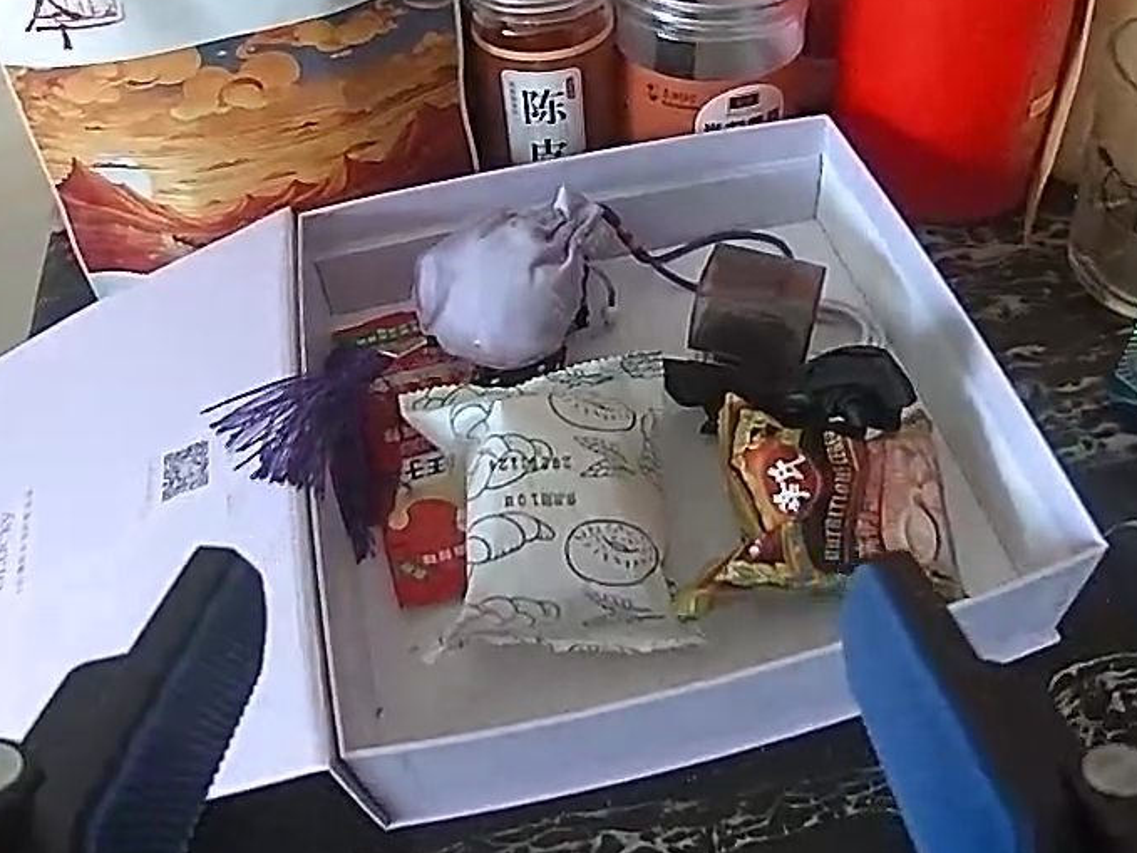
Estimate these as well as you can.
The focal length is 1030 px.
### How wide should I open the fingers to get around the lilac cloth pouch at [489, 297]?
66 millimetres

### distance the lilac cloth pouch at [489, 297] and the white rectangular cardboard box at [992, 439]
180 millimetres

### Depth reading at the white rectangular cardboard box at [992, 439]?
323 millimetres

